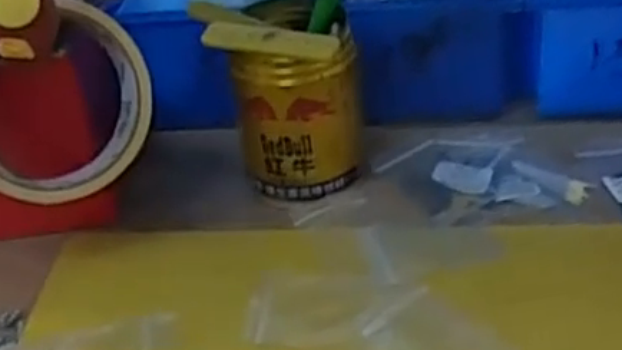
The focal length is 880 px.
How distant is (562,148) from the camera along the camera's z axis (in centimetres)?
46.9

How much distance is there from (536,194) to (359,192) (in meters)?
0.089

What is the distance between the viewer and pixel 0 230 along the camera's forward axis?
445 millimetres

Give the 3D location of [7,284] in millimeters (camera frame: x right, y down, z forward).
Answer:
(-145, 53, 420)

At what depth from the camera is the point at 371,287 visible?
0.381 m

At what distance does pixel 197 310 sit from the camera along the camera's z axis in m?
0.386

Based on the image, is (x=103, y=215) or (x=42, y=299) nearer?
(x=42, y=299)

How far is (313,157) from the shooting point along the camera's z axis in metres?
0.429

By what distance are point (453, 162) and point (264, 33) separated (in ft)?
0.422

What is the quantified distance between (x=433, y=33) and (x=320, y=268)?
145 millimetres

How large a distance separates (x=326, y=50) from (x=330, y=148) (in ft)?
0.195

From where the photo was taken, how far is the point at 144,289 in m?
0.403

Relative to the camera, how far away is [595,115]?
49.5 cm

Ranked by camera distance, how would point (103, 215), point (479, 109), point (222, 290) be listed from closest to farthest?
point (222, 290) → point (103, 215) → point (479, 109)

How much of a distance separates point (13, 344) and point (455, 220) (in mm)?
211

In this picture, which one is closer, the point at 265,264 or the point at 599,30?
the point at 265,264

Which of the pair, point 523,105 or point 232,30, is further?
point 523,105

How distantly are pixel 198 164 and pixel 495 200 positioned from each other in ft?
0.547

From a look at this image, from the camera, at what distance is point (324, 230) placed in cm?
42.0

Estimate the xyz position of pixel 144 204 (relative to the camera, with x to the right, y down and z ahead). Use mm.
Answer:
(-88, 16, 462)

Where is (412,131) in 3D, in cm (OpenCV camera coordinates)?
(5.6, -2.4, 48.8)

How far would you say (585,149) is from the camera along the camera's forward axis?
1.530 ft

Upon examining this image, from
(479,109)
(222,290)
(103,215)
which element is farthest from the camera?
(479,109)
